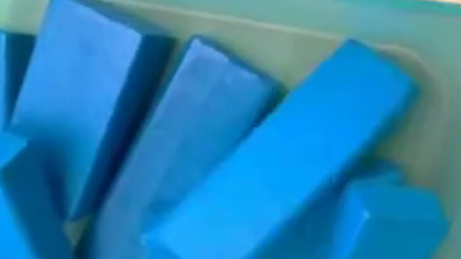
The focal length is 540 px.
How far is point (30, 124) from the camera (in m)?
0.16
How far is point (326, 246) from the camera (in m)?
0.15
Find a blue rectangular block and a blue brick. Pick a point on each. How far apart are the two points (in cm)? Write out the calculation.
Blue rectangular block: pixel (297, 152), depth ≈ 14.6 cm
Blue brick: pixel (218, 98), depth ≈ 15.6 cm
Offset in the image plane ≈ 2.7 cm
Depth offset = 15.6 − 14.6 = 1.0 cm
Straight-line distance = √(offset in the image plane² + depth offset²) = √(2.7² + 1.0²) = 2.9 cm
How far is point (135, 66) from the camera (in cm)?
15.2
